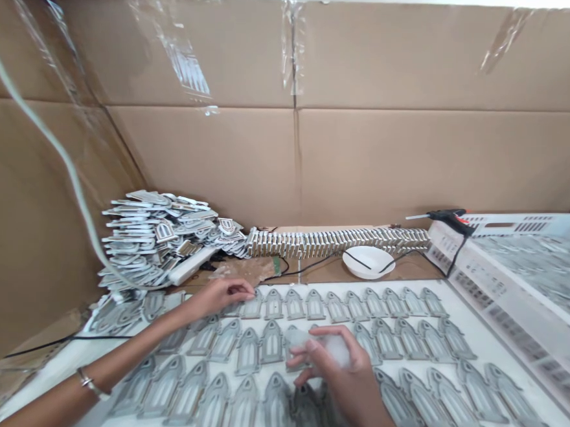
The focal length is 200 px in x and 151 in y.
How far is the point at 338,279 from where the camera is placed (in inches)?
18.07

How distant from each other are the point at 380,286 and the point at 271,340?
0.839ft

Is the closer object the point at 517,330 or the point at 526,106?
the point at 517,330

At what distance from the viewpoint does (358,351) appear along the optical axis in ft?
0.779

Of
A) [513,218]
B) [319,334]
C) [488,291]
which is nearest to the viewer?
[319,334]

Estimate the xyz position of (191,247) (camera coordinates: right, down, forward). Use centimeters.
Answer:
(-20.5, 10.2, 48.4)

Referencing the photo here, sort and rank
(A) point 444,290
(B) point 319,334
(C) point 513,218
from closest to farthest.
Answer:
1. (B) point 319,334
2. (A) point 444,290
3. (C) point 513,218

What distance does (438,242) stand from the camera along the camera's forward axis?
0.457 m

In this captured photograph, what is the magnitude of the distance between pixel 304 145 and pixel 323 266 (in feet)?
1.264

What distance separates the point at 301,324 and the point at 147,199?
17.35 inches

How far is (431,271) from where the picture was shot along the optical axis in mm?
460

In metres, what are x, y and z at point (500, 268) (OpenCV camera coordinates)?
(0.368, 0.125, 0.303)

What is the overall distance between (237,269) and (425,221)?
0.531m

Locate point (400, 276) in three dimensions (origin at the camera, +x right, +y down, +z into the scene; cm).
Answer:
(27.4, 20.0, 45.0)

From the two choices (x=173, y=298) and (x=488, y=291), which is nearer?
(x=488, y=291)

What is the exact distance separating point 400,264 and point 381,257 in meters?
0.070

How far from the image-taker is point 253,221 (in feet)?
1.848

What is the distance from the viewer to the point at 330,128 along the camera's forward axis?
39.9 cm

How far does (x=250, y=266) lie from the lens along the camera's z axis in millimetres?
504

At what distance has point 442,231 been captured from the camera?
17.54 inches

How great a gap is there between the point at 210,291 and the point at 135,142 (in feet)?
1.377

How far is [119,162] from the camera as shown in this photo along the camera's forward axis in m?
0.453

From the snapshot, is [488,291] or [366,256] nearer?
[488,291]
